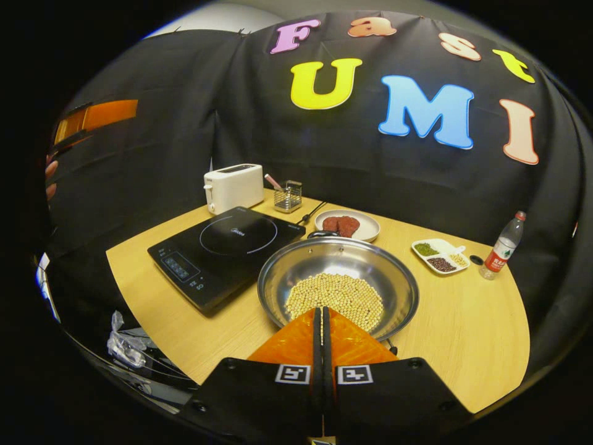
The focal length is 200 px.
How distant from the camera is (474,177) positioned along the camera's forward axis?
479 mm

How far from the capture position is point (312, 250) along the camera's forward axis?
40.0cm

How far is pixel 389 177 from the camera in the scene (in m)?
0.682

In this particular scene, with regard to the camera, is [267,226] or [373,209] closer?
[267,226]

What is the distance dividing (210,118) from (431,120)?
3.751 feet

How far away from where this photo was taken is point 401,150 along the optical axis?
61.2 cm

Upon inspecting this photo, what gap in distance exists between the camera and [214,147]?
40.03 inches

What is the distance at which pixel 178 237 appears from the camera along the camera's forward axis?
0.434m

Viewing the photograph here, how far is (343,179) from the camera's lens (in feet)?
2.600

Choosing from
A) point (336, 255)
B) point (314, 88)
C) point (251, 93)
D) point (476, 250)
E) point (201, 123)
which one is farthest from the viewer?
point (201, 123)

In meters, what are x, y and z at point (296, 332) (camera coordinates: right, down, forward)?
(-0.002, 0.078, 0.108)

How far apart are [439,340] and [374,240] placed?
397 millimetres

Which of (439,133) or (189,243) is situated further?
(439,133)

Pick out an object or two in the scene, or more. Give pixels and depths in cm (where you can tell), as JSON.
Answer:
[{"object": "divided dish", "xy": [440, 256], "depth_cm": 45.0}, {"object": "induction cooktop", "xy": [227, 253], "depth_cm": 40.1}, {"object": "toaster", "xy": [233, 186], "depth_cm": 64.7}, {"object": "bench", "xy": [469, 346]}, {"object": "small wire holder", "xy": [288, 198]}, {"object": "bottle", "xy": [503, 246]}]

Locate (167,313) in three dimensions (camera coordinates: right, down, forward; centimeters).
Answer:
(-25.9, 19.4, 28.7)

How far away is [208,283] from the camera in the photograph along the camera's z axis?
31.5 cm

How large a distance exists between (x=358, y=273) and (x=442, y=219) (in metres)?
0.500

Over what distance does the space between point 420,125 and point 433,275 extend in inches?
22.66
